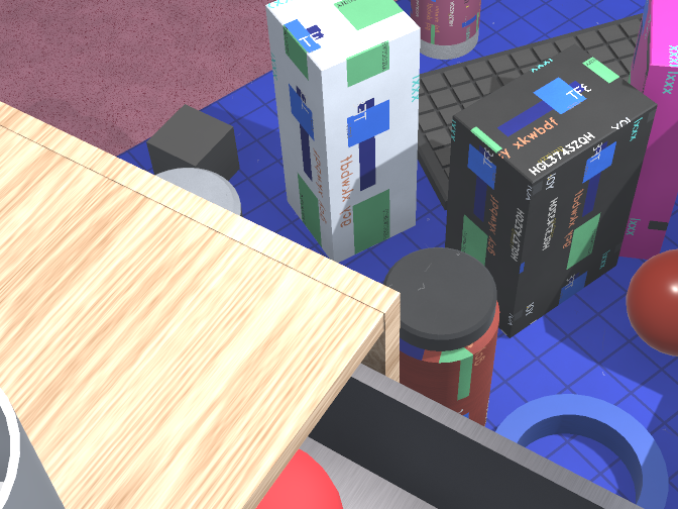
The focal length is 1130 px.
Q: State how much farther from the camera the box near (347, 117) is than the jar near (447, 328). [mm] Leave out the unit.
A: 98
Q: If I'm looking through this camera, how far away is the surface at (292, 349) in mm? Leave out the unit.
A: 467
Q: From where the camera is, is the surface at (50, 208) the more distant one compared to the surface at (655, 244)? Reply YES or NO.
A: NO.
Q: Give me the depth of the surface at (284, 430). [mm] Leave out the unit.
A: 444
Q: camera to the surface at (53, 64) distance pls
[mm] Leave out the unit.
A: 2098
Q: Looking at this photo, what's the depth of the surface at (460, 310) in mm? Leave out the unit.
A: 607
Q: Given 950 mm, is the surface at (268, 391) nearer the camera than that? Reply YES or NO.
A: YES.
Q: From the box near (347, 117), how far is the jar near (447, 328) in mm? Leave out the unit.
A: 166
